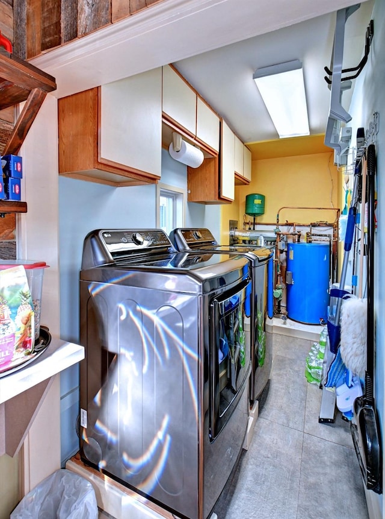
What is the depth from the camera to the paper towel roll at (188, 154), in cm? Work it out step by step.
Opposite edges: (169, 144), (202, 163)
Actual span parallel to the image plane ≈ 30.7 cm
Span in pixels = √((202 − 169)² + (163 − 144)²) = 38 px
Focal length ≈ 270 px
Distance from the camera = focal length × actual span ÷ span in pixels = 270 × 30.7 ÷ 38 = 218.1 cm
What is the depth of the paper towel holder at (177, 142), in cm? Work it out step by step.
Opposite edges: (177, 133), (176, 152)
Actual span parallel to the image plane ≈ 14.9 cm
Span in pixels = √((177 − 176)² + (152 − 133)²) = 19 px
Distance from the camera = focal length × actual span ÷ span in pixels = 270 × 14.9 ÷ 19 = 211.7 cm
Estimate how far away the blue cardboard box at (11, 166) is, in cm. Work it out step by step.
Opposite edges: (12, 154), (12, 178)
Actual span parallel to the image plane ≈ 8.6 cm
Span in pixels = 178 − 154 = 24 px
Distance from the camera = focal length × actual span ÷ span in pixels = 270 × 8.6 ÷ 24 = 96.8 cm
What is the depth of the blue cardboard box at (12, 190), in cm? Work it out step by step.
Opposite edges: (12, 177), (12, 200)
Actual span parallel to the image plane ≈ 8.4 cm
Span in pixels = 200 − 177 = 23 px
Distance from the camera = focal length × actual span ÷ span in pixels = 270 × 8.4 ÷ 23 = 98.6 cm
